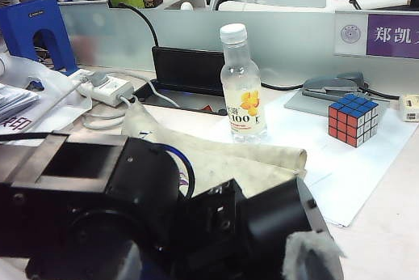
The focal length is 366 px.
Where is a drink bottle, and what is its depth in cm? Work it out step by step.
Location: (241, 83)
Endpoints: (222, 84), (260, 80)
Size in pixels = sqrt((260 - 222)^2 + (84 - 80)^2) = 38 px
Real size: about 6.4 cm
Distance = focal length * real size / size in pixels = 366 * 6.4 / 38 = 61.6 cm
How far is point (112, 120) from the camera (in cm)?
75.4
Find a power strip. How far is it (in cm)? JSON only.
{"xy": [111, 88], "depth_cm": 79.1}
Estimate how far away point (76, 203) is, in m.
0.164
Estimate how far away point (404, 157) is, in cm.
56.6
